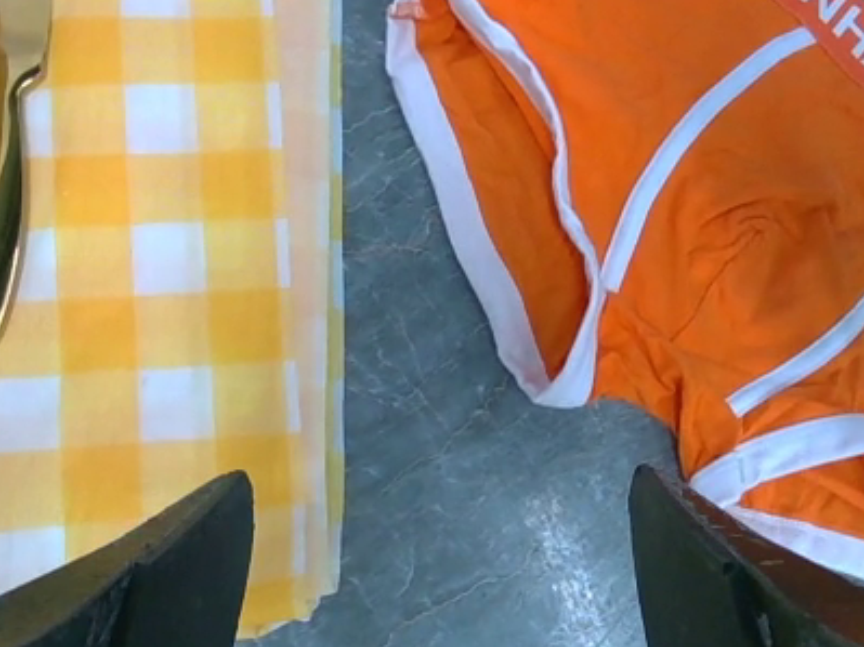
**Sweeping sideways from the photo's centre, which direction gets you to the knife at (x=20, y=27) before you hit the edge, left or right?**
Left.

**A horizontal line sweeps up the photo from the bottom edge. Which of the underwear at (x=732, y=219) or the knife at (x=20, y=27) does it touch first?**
The underwear.

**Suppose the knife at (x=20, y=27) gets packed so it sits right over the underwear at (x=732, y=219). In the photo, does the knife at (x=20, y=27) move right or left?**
Right.

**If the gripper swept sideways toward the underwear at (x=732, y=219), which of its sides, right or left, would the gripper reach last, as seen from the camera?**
Right.

